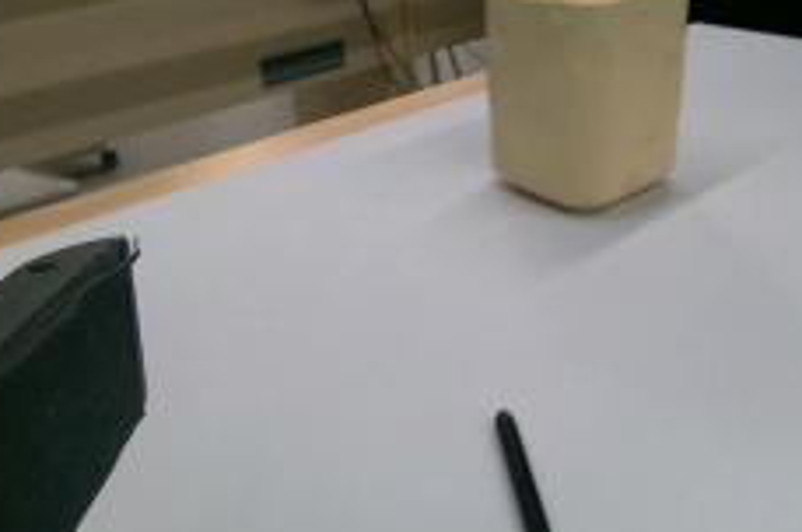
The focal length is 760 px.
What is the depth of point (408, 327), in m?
0.32
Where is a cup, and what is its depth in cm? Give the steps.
Position in the image: (586, 82)
Opposite edges: (488, 89), (681, 89)
Apparent size = 681 - 488 = 193 px
True size ≈ 9.8 cm
Depth = focal length × true size / apparent size = 760 × 9.8 / 193 = 38.6 cm
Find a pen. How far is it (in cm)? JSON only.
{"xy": [537, 526], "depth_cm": 21.7}
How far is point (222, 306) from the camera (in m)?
0.34
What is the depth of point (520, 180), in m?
0.41
